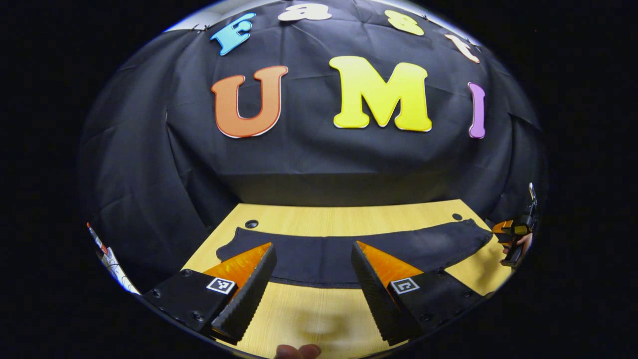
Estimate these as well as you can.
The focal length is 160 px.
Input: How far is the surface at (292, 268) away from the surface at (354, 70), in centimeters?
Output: Estimated: 67.3 centimeters.
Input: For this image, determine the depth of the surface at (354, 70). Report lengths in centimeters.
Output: I'd estimate 36.8 centimeters.
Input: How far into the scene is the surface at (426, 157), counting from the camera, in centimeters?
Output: Depth: 46.5 centimeters.
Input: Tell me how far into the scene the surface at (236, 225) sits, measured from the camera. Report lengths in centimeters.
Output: I'd estimate 54.1 centimeters.
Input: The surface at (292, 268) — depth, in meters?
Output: Roughly 0.353 meters.
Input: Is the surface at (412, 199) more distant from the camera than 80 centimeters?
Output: No.
